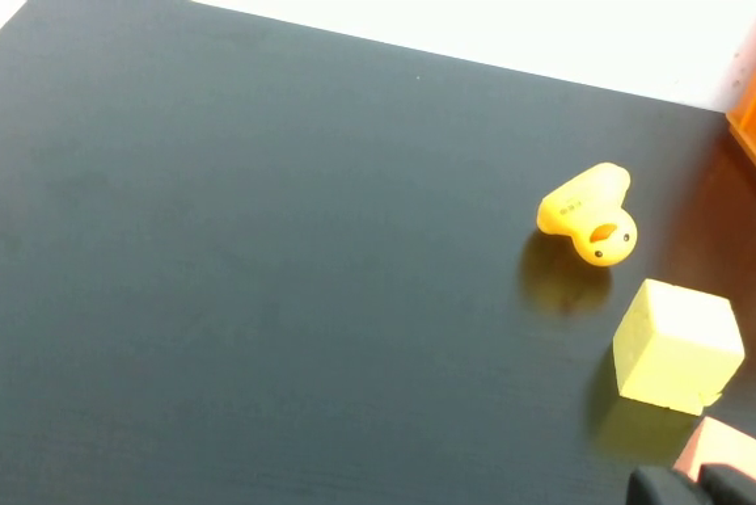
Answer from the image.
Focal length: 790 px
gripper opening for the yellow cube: 5.4 cm
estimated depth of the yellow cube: 31.3 cm
